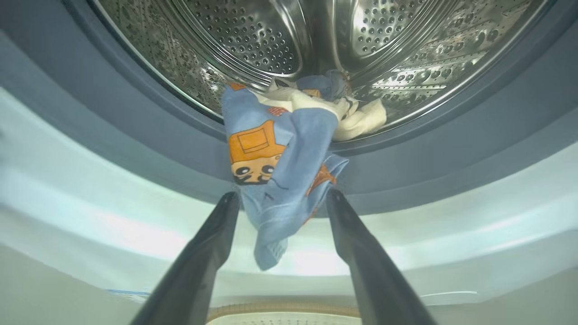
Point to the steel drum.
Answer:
[289, 40]

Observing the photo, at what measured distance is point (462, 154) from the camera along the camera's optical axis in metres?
0.134

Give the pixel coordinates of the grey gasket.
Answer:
(135, 135)

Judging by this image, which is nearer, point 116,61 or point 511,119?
point 511,119

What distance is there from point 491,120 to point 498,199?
48 mm

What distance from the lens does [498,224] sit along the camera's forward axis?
0.143m

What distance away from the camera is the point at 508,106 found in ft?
0.398

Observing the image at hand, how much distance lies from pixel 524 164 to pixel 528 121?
0.075 ft

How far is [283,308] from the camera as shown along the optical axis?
265mm

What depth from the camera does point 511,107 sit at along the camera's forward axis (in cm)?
12.0

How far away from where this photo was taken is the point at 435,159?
0.146 meters

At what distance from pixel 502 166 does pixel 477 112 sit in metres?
0.038

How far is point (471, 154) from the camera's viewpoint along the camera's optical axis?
130 millimetres

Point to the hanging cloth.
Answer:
(275,180)

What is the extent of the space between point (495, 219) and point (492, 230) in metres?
0.013

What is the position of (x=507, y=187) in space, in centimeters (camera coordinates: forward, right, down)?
(12.5, 12.9, 1.7)

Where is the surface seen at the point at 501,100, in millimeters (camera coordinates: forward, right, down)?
(126, 127, -35)

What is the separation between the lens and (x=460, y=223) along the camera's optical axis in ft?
0.485
